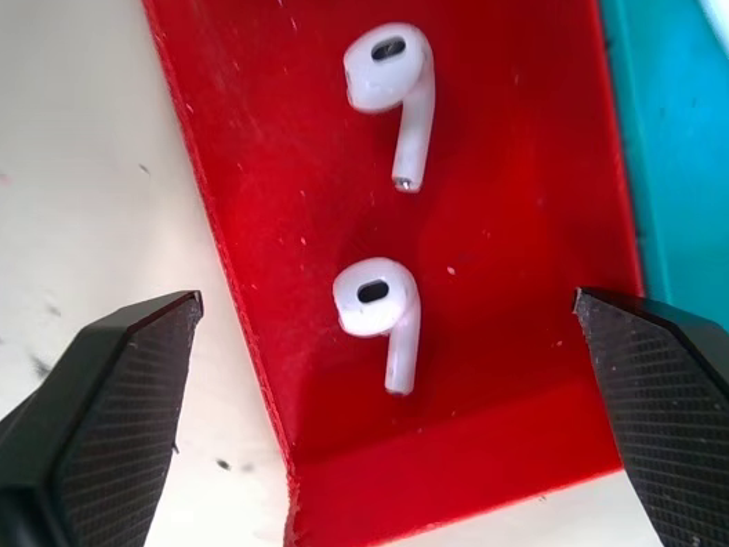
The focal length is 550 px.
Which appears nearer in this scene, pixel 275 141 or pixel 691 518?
pixel 691 518

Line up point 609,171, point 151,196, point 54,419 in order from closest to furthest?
point 54,419, point 609,171, point 151,196

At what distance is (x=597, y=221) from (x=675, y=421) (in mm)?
43

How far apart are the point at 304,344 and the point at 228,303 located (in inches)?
0.80

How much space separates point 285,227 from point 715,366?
0.282ft

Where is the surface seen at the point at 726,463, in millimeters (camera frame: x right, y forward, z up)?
(43, 65, -23)

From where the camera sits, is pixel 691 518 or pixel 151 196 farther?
pixel 151 196

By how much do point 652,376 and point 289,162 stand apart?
82mm

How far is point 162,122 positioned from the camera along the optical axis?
0.123m

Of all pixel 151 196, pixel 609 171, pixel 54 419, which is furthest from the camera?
pixel 151 196

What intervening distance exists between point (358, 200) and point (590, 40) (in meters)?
0.056

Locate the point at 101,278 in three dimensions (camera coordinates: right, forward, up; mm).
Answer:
(-62, 128, -1)

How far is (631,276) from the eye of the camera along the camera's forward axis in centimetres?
9.9

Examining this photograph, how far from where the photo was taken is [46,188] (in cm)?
12.3

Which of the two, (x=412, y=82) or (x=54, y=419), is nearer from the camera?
(x=54, y=419)

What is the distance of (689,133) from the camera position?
0.119 m

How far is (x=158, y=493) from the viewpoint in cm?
8.2

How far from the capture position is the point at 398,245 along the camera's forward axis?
0.124 meters

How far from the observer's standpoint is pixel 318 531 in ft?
0.357

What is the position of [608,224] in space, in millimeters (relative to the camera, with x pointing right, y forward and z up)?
(45, 101, 9)

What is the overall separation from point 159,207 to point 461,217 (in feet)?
0.230

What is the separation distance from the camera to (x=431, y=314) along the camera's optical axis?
0.413ft

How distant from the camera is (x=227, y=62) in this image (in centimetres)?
11.7
